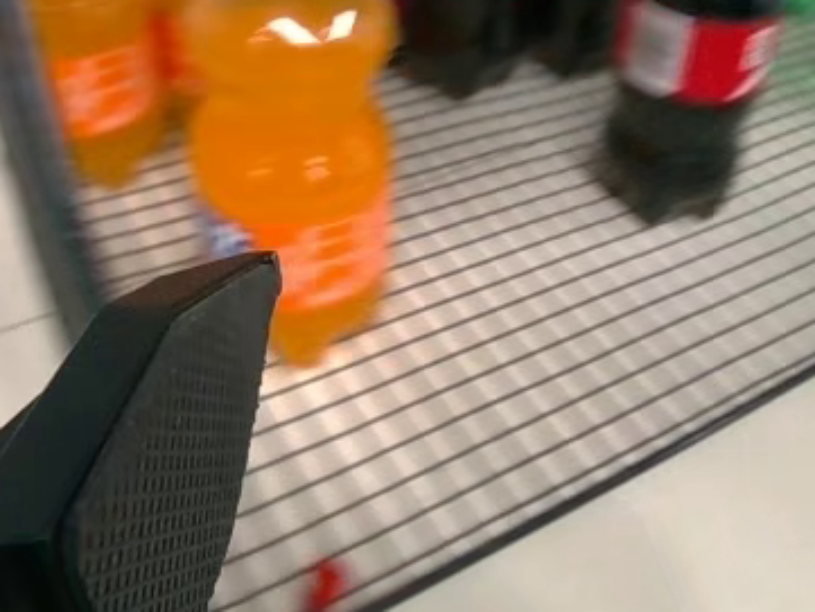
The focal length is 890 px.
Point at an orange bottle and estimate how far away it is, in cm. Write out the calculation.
Pixel: (287, 16)
Opposite edges: (197, 107), (378, 107)
Span in pixels = 378 − 197 = 181 px
Real span ≈ 5.0 cm
Distance from the camera = focal length × real span ÷ span in pixels = 890 × 5.0 ÷ 181 = 24.6 cm
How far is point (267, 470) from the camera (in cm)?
26.1
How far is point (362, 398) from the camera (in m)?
0.285
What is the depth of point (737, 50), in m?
0.315
